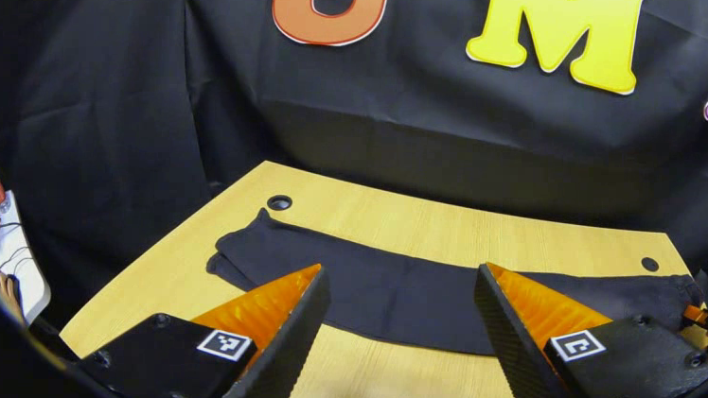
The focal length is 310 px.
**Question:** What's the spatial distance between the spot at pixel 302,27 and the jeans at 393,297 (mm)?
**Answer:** 617 mm.

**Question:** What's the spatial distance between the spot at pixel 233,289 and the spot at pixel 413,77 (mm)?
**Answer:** 536 mm.

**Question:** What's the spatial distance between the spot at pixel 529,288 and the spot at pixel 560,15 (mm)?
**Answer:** 537 mm.

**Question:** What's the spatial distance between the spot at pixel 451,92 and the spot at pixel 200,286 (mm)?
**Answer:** 598 mm.

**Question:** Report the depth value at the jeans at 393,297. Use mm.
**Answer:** 453 mm.

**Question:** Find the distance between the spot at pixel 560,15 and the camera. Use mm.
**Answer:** 338 mm.

